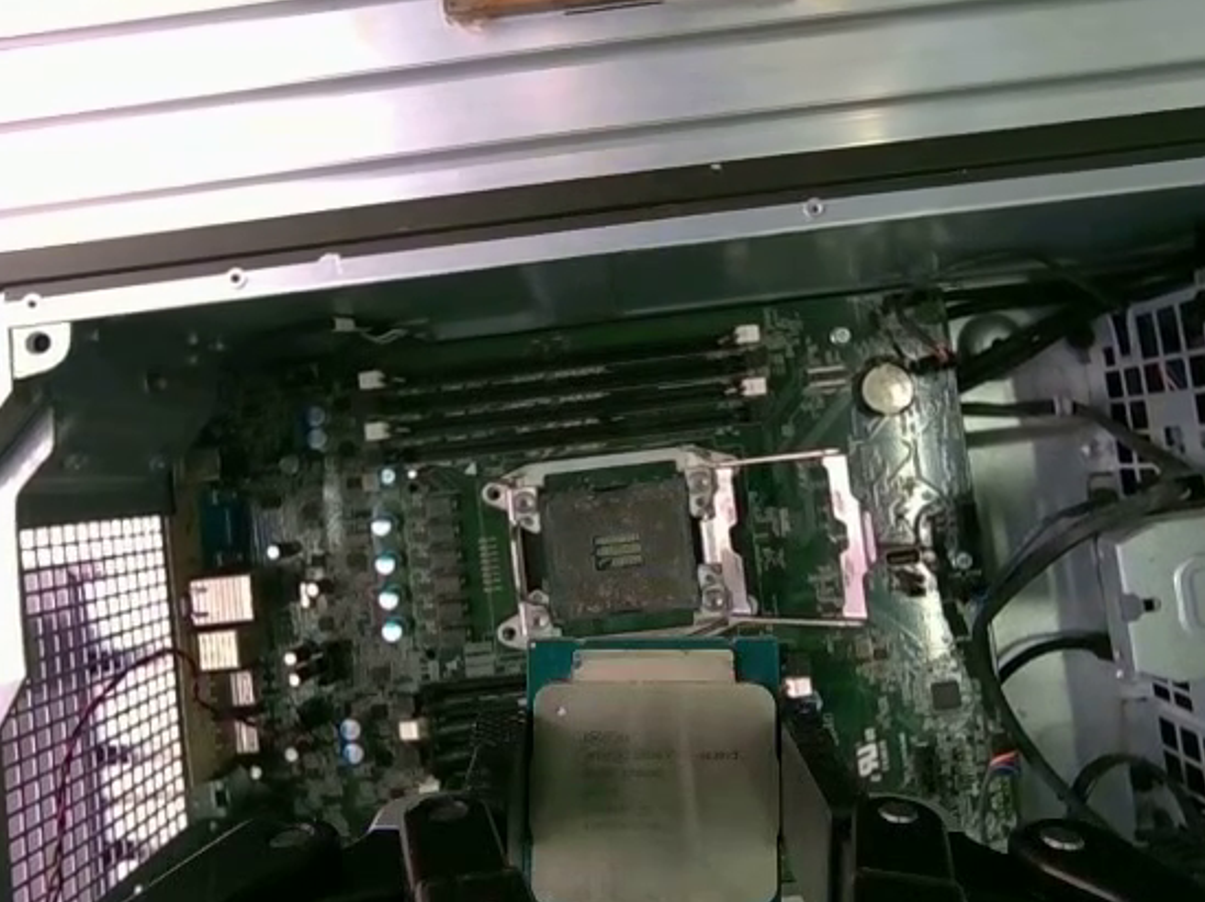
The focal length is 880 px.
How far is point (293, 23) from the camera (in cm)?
38.0
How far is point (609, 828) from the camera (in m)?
0.150
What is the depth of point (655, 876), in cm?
14.9
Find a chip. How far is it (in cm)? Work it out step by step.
Pixel: (617, 545)
Endpoints: (545, 557), (693, 542)
Span in pixels = sqrt((693 - 545)**2 + (557 - 542)**2) = 149 px
Real span ~ 5.9 cm
Distance = focal length * real span / span in pixels = 880 * 5.9 / 149 = 34.8 cm
